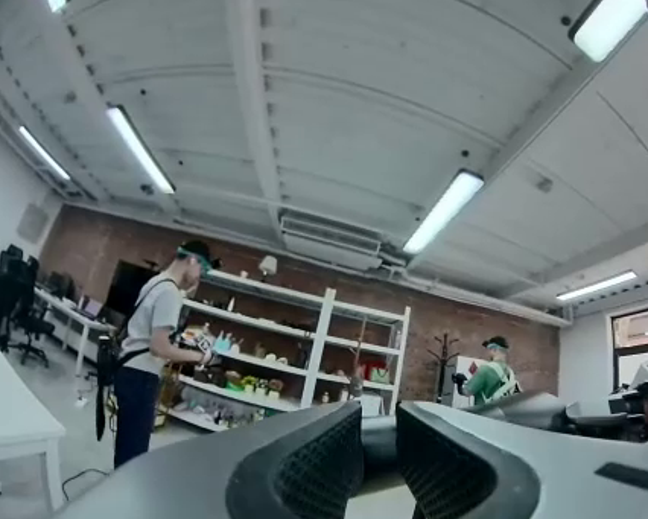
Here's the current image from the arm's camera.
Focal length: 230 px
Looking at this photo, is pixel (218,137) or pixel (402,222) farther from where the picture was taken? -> pixel (402,222)
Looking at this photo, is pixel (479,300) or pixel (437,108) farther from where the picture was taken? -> pixel (479,300)
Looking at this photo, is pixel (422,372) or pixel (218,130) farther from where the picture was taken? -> pixel (422,372)
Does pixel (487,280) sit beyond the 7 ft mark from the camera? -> yes
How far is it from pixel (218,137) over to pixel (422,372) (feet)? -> 12.5 ft
